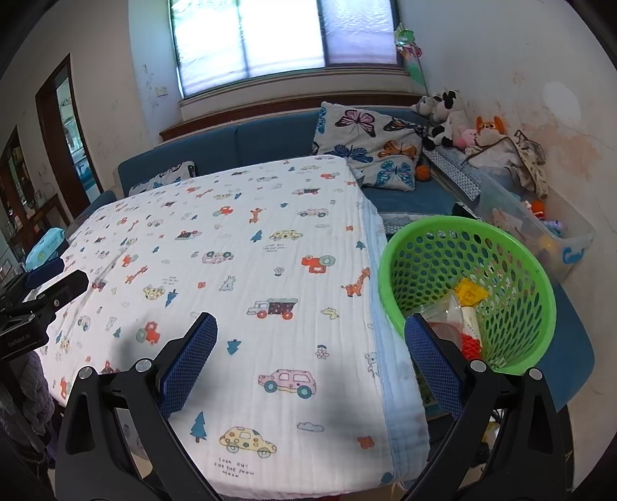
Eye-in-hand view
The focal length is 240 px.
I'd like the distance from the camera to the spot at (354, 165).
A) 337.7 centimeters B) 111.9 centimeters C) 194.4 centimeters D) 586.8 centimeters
B
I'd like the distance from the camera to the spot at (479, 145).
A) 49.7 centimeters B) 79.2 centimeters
B
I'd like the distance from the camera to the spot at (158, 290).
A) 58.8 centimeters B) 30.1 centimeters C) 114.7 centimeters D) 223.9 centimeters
B
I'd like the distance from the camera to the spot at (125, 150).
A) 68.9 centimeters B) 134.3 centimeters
B
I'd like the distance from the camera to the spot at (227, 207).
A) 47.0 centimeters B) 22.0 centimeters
A
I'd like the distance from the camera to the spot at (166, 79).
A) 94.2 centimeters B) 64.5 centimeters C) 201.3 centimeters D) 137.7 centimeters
D
